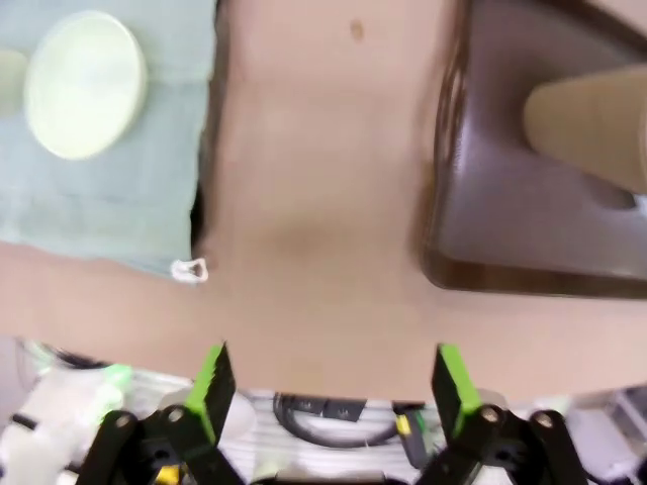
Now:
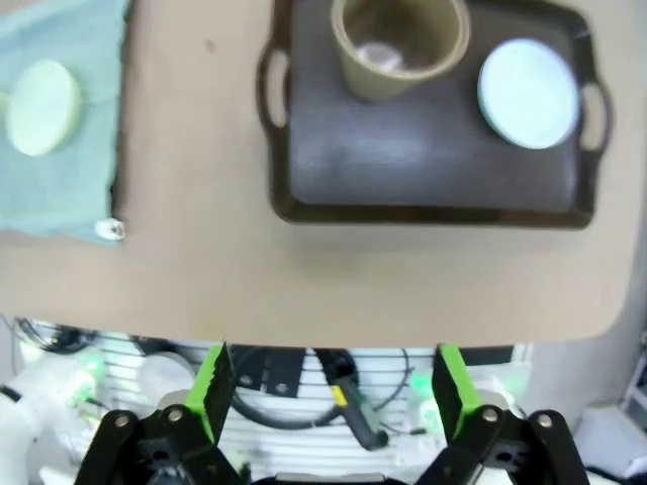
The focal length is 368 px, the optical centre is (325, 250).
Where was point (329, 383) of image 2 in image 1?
[395, 412]
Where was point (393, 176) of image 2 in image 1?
[545, 238]
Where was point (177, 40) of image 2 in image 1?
[308, 13]
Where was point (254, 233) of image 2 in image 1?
[385, 287]
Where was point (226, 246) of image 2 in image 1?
[347, 297]
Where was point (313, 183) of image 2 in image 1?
[467, 238]
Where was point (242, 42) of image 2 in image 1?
[404, 39]
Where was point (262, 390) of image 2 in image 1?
[321, 414]
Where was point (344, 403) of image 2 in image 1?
[408, 430]
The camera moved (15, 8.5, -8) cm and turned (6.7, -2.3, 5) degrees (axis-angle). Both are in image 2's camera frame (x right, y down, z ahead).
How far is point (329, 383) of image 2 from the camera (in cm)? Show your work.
In image 1: (395, 412)
Lens distortion: too large to triangulate
Depth by eye ≈ 57.2 cm
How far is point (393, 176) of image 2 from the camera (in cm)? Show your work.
In image 1: (545, 238)
Lens distortion: too large to triangulate
Depth by eye ≈ 38.2 cm
